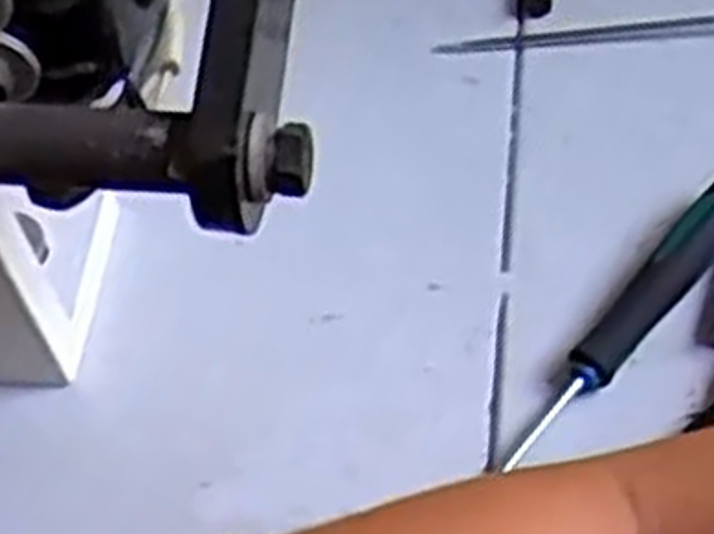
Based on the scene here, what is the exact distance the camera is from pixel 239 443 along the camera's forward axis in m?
0.406

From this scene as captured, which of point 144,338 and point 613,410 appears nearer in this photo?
point 613,410

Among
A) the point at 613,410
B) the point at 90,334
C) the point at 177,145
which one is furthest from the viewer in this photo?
the point at 90,334

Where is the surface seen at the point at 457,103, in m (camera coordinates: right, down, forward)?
(0.035, -0.056, 0.475)

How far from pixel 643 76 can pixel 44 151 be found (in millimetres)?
258

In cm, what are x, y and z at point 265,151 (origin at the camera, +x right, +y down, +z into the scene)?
(-1.7, -2.2, 26.5)

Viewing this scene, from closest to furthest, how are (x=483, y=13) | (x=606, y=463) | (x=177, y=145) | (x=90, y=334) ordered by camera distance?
1. (x=177, y=145)
2. (x=606, y=463)
3. (x=90, y=334)
4. (x=483, y=13)

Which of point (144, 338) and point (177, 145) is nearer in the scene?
point (177, 145)

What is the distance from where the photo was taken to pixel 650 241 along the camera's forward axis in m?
0.430

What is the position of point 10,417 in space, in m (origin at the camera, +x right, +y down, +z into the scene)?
(-0.102, 0.045, 0.414)

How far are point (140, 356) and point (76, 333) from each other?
21 mm

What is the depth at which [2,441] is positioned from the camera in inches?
15.91

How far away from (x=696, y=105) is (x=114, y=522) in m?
0.235

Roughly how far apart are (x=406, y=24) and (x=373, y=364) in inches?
5.76

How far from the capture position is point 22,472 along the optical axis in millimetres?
395

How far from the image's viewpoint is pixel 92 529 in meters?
0.388

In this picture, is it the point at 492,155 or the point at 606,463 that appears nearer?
the point at 606,463

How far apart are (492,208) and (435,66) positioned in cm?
7.0

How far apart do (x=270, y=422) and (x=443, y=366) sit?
0.054 m

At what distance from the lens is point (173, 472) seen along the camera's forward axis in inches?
15.76

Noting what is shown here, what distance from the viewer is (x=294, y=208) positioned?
45.2 centimetres

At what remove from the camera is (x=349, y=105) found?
477mm

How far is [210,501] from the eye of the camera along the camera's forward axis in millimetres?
395
